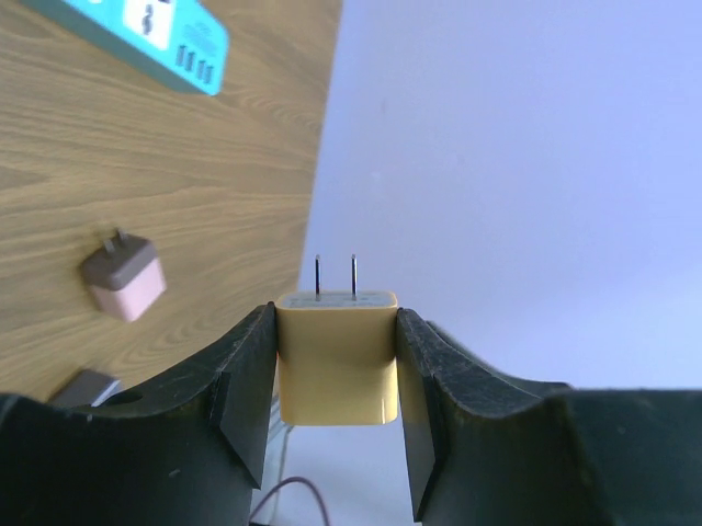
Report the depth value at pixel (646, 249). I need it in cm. 58.1 centimeters
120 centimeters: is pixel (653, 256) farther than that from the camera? No
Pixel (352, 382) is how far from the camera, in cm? 14.5 centimeters
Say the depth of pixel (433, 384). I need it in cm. 8.2 centimeters
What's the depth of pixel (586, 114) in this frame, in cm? 57.1 centimeters
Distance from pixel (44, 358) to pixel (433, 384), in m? 0.269 meters
